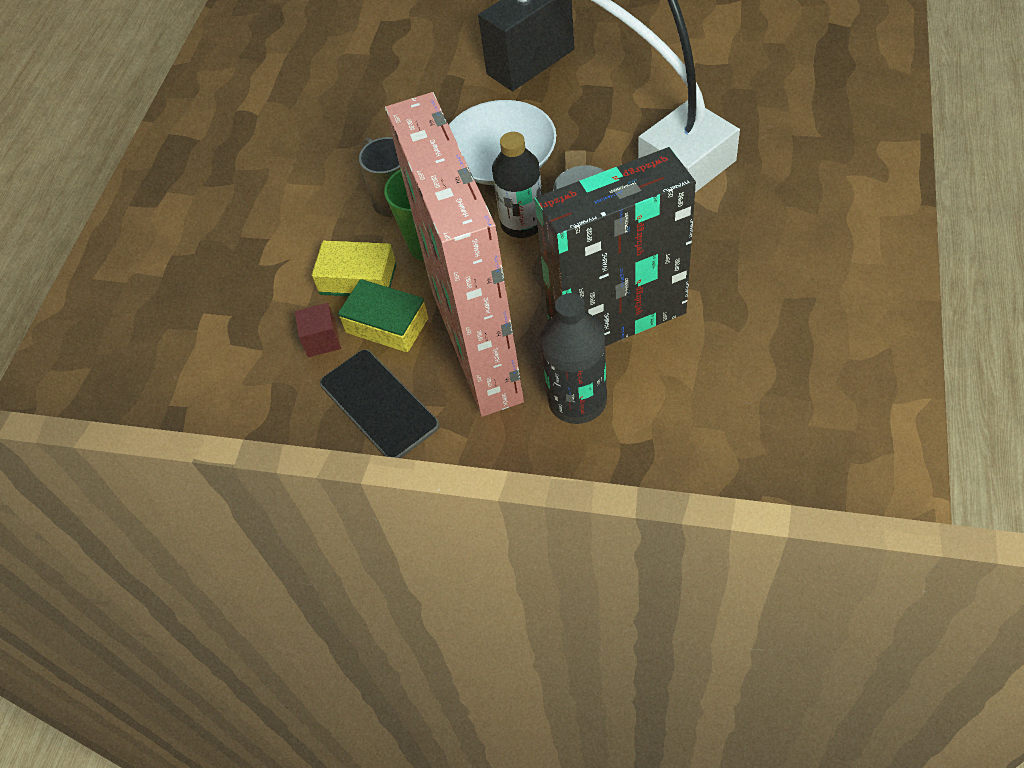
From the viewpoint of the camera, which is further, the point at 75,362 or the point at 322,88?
the point at 322,88

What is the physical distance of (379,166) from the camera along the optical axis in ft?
4.546

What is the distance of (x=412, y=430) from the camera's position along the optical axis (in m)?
1.183

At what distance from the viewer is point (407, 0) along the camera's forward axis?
1646 mm

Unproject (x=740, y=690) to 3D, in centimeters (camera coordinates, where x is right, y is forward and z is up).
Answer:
(17.7, 79.4, -23.7)

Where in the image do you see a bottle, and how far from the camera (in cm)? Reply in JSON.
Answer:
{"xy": [574, 361], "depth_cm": 107.4}

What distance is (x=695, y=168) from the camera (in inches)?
51.77

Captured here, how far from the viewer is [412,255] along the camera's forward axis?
4.404 ft

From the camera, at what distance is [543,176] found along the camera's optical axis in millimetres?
1400

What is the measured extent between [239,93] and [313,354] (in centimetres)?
52.8

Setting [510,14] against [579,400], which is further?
[510,14]

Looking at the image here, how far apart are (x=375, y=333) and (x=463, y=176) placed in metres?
0.320

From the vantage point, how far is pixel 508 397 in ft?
3.871

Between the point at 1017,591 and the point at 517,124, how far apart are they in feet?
3.379

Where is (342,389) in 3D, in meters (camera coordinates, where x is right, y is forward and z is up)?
(-0.202, 1.225, -0.007)

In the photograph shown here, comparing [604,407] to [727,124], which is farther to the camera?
[727,124]

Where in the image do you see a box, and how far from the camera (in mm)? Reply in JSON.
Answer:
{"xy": [621, 243], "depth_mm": 1092}

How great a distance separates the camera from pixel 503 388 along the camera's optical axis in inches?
45.75

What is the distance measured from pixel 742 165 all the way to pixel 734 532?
35.66 inches
